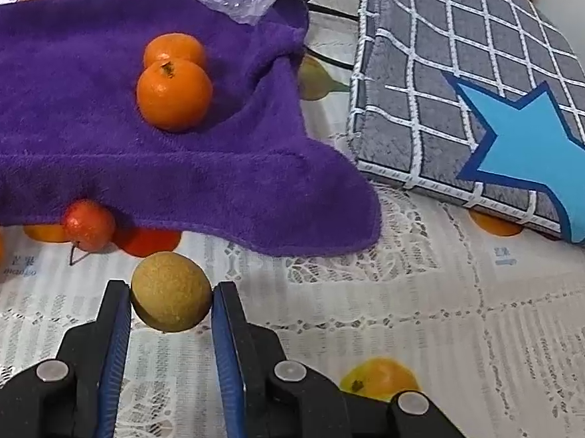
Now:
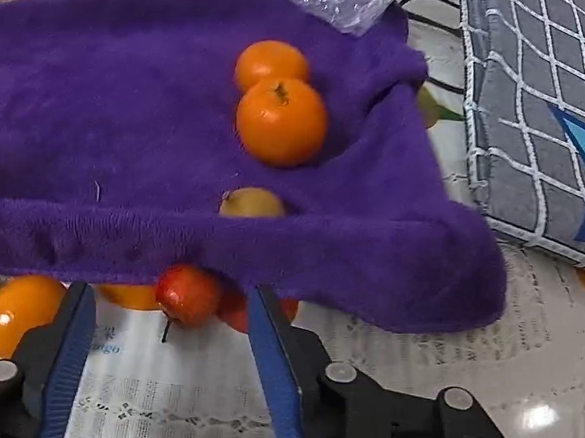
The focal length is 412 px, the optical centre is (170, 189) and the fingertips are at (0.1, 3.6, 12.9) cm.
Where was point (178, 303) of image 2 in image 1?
[78, 228]
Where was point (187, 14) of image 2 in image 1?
[113, 18]
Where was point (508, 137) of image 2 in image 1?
[391, 99]
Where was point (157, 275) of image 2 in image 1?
[64, 209]
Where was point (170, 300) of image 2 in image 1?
[71, 226]
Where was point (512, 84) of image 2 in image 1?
[403, 56]
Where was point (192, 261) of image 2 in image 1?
[90, 196]
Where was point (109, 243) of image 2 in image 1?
[26, 184]
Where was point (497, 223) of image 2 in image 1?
[370, 166]
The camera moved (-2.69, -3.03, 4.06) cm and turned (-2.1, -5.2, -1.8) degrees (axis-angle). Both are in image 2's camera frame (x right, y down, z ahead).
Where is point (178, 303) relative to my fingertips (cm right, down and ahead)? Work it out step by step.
Same point in image 1: (78, 228)
Lens distortion: small
Without the rotation = (78, 228) rotated by (2.1, 5.2, 1.8) degrees = (116, 210)
Disparity in y = 210 - 303 = -93 px
Pixels from centre = 210 - 189 = 21 px
Depth = (focal length * move down - pixels from centre * move ahead) / disparity = (412 * (-3.03) - 21 * 4.06) / (-93) = (-1248.36 - 85.26) / (-93) = -1333.62 / (-93) = 14.3 cm
Right of the camera = (x - centre x) * depth / focal length = (178 - 170) * 14.3 / 412 = 0.3 cm
Down from the camera = (y - centre y) * depth / focal length = (303 - 189) * 14.3 / 412 = 4.0 cm
From the fingertips = (right, down, depth) - fingertips = (0.3, 4.0, 14.3) - (0.1, 3.6, 12.9) = (0.2, 0.4, 1.4) cm
If I closed now, would that point be between the fingertips? maybe
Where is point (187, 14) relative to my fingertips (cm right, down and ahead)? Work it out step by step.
Same point in image 1: (113, 18)
Lens distortion: too large to triangulate
Estimated depth ~ 27.5 cm
Right of the camera ~ 1.2 cm
Down from the camera ~ -12.5 cm
From the fingertips = (right, down, depth) - fingertips = (1.2, -12.5, 27.5) - (0.1, 3.6, 12.9) = (1.1, -16.1, 14.6) cm
If I closed now, would that point be between the fingertips? no
